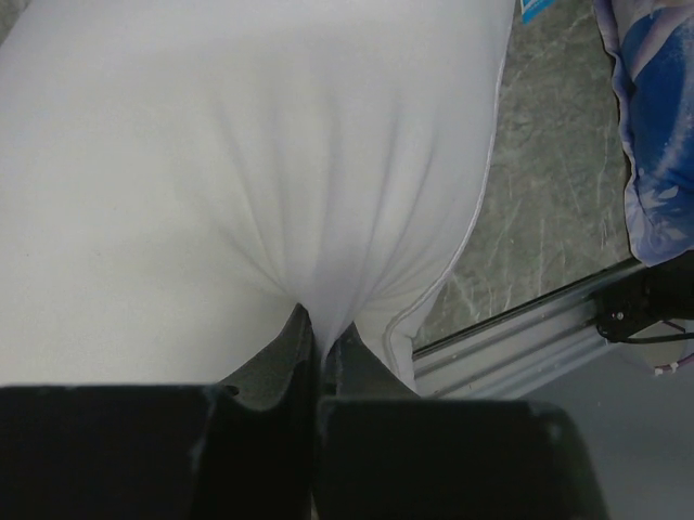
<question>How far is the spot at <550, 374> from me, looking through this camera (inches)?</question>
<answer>about 19.8 in</answer>
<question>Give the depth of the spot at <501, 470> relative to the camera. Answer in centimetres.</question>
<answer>about 3.0 cm</answer>
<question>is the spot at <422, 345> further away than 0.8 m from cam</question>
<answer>nope</answer>
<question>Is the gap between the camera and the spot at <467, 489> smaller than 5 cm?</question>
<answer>yep</answer>
